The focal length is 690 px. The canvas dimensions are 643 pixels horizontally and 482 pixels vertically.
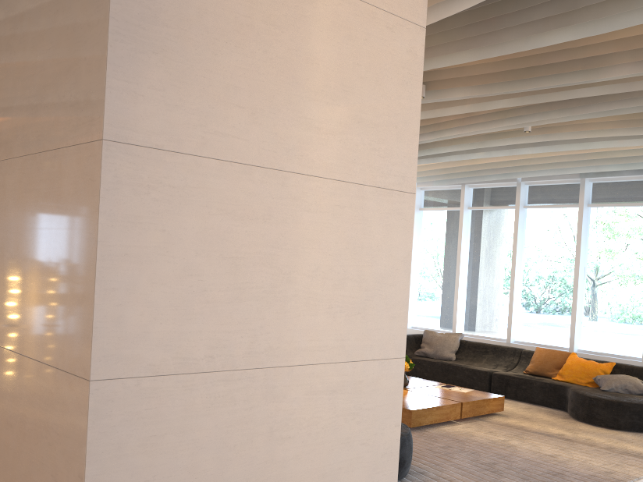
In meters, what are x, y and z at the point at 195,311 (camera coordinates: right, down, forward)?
(-0.36, 0.20, 1.99)

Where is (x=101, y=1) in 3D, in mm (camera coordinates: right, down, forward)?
(-573, -623, 1846)

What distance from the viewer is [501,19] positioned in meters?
5.96

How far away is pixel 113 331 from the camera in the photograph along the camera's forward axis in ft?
5.98

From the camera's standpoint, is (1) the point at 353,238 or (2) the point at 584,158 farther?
(2) the point at 584,158

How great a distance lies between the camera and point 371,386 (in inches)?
98.1

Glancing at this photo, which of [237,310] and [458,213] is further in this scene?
[458,213]

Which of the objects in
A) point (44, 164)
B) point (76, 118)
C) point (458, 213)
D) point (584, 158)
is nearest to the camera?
point (76, 118)

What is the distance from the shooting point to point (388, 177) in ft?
8.32

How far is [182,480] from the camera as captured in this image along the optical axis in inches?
77.5

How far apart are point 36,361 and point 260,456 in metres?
0.74

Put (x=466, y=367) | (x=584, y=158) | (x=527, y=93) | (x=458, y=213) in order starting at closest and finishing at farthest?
(x=527, y=93)
(x=466, y=367)
(x=584, y=158)
(x=458, y=213)

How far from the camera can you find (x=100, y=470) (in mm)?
1799

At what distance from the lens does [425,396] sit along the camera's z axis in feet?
24.1

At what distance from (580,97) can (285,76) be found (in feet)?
22.0

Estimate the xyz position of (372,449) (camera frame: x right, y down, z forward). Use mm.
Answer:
(188, 767, 2504)

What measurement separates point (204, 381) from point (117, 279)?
1.35ft

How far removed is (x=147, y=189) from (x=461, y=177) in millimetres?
13326

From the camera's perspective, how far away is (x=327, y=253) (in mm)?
2335

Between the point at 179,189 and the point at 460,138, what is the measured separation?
9429 mm

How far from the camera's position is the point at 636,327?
12.4 metres

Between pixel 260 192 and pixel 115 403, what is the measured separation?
2.48ft

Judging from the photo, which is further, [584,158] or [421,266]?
[421,266]
